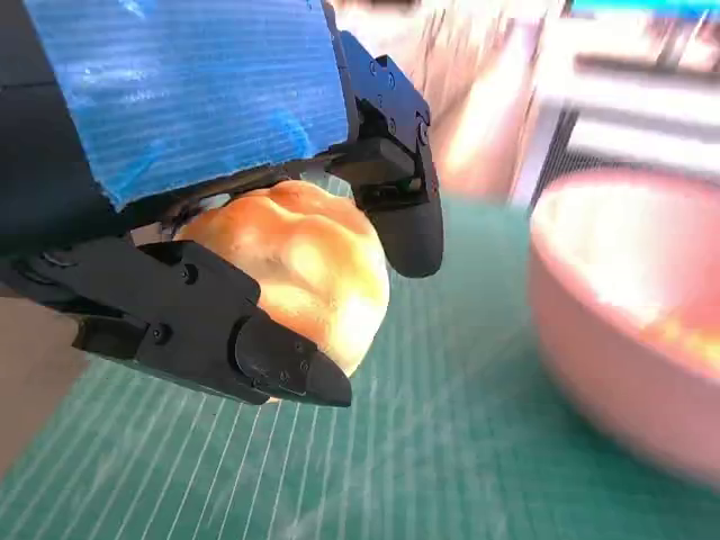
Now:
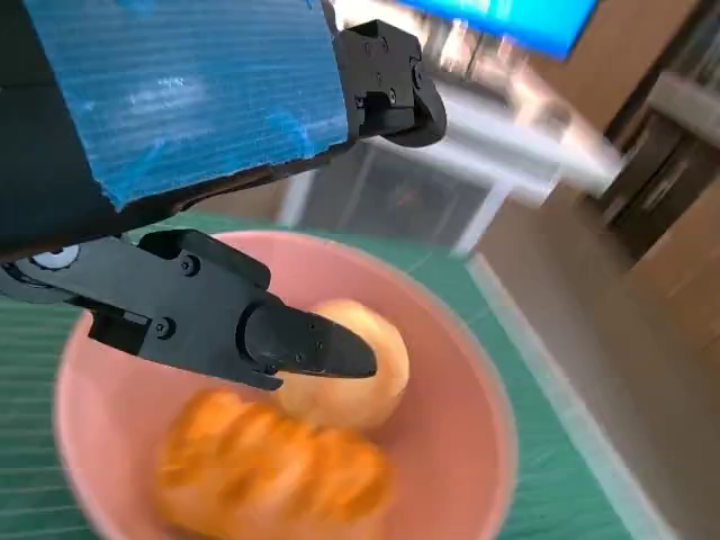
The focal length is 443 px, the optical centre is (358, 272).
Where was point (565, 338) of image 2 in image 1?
out of view
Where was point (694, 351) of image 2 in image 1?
out of view
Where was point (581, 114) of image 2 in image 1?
out of view
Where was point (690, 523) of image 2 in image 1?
out of view
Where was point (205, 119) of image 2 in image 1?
on the gripper
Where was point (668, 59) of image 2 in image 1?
out of view
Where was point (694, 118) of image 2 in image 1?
out of view
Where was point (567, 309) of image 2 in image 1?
out of view
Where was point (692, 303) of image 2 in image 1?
out of view
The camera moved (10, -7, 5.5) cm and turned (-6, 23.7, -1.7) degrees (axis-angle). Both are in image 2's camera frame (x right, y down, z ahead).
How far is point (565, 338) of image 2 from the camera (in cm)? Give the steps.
Same point in image 1: out of view, so can't triangulate
Depth ≈ 183.6 cm
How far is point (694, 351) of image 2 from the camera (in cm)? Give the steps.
Same point in image 1: out of view, so can't triangulate
Depth ≈ 216.1 cm
